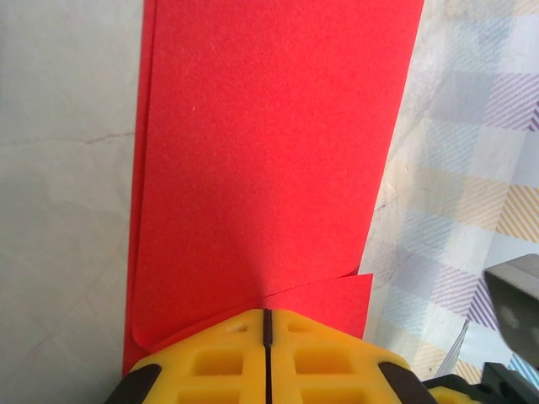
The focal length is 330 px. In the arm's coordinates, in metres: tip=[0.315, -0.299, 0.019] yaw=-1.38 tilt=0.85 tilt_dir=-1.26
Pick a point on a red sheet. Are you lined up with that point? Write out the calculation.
Red sheet: at (270, 98)
Spot straight below the gripper: (260, 324)
Error right in the image ≈ 0.003 m
Error up in the image ≈ 0.062 m
Image right, in the arm's axes = (cos(yaw), sin(yaw)) = (cos(-1.38), sin(-1.38)) = (0.190, -0.982)
Image up, in the arm's axes = (-sin(yaw), cos(yaw)) = (0.982, 0.190)
Move = error right * image right + error up * image up = 0.003 * (0.190, -0.982) + 0.062 * (0.982, 0.190) = (0.061, 0.009) m
Goal = tip + move = (0.315, -0.299) + (0.061, 0.009) = (0.376, -0.290) m
Distance to move = sqrt(0.061^2 + 0.009^2) = 0.062 m
Lined up (within 0.02 m)? 0.062 >= 0.02, so no
